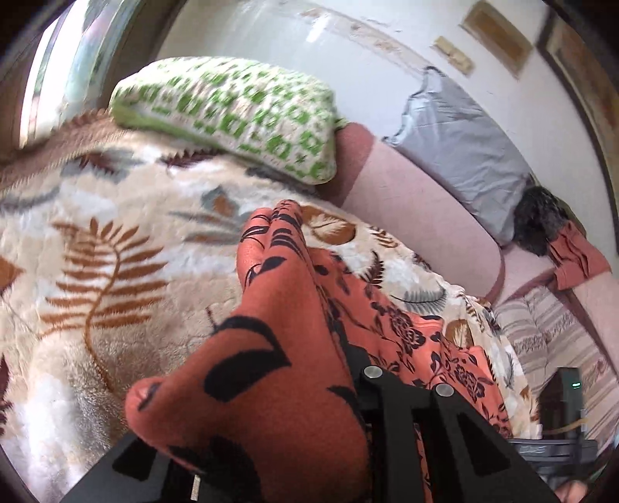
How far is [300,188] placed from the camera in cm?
47.5

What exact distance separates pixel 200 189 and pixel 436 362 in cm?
40.1

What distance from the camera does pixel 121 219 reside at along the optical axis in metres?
0.190

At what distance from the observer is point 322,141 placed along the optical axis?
411 millimetres

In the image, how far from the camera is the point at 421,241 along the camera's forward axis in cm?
60.6

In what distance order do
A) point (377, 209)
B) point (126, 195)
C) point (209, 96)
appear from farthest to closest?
point (377, 209)
point (209, 96)
point (126, 195)

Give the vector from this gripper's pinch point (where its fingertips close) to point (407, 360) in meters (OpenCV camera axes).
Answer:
(0.117, 0.076, 0.116)

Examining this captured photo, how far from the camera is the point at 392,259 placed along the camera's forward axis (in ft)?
1.590

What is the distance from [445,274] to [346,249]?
0.432 meters

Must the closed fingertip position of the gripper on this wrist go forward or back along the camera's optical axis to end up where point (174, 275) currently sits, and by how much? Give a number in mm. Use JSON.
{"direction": "forward", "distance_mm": 58}

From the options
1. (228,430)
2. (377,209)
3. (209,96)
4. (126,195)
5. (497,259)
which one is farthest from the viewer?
(497,259)

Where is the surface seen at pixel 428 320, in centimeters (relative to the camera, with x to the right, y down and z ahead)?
(18.0, 8.2, 31.7)

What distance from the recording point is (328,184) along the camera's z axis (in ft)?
1.863

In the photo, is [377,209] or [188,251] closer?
[188,251]

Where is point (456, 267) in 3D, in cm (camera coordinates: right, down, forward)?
(46.1, 0.5, 63.8)

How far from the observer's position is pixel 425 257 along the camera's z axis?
624 mm

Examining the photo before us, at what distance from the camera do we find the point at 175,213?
0.243 meters

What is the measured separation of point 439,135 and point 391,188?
0.292 metres

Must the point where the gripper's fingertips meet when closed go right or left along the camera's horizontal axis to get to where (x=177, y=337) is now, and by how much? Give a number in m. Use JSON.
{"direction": "left", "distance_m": 0.096}

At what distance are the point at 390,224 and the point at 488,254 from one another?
42.0 cm

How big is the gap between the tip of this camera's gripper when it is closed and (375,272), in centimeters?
29.7

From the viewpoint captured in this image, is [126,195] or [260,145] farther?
[260,145]

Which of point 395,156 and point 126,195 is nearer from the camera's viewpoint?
point 126,195

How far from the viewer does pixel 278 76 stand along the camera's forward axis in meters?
0.388

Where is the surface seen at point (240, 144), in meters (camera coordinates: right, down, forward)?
(-0.123, -0.221, 0.380)

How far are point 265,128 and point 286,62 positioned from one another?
0.527 metres

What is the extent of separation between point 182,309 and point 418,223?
598 mm
